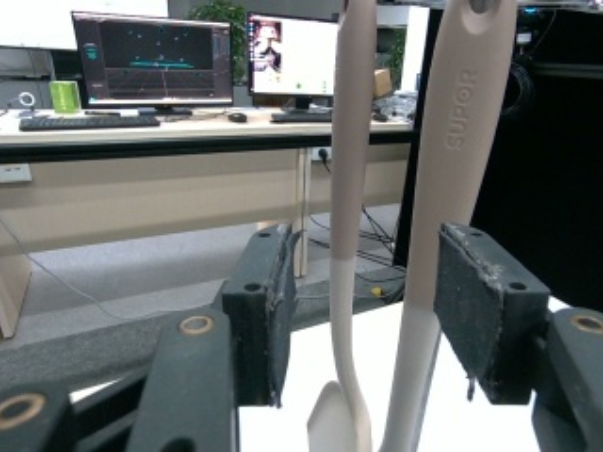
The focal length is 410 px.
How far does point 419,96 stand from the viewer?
143.1 cm

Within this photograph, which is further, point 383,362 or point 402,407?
point 383,362

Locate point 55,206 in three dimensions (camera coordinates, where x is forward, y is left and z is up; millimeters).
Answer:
(1443, 827, 67)

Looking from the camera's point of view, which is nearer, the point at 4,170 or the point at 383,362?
the point at 383,362

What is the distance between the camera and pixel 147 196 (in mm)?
1556

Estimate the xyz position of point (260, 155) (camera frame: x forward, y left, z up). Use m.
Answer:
(1.681, 0.160, 0.286)

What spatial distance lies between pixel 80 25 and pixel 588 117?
1.778 metres

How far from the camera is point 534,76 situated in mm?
1288

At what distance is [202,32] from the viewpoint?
1738 millimetres

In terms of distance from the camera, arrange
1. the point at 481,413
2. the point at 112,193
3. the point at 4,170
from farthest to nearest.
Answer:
1. the point at 112,193
2. the point at 4,170
3. the point at 481,413

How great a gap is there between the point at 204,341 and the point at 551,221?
1.511 metres

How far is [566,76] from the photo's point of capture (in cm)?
119.7

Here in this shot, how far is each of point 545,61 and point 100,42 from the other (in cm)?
159.9

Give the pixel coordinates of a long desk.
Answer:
(123,132)

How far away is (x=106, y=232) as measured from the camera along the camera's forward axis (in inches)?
61.05

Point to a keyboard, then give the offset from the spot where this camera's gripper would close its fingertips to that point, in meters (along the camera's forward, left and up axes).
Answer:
(76,121), offset (1.384, 0.806, 0.375)

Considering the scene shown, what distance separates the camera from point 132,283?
1.930m

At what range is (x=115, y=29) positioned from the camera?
161.7cm

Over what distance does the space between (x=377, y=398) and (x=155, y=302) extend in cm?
151.2
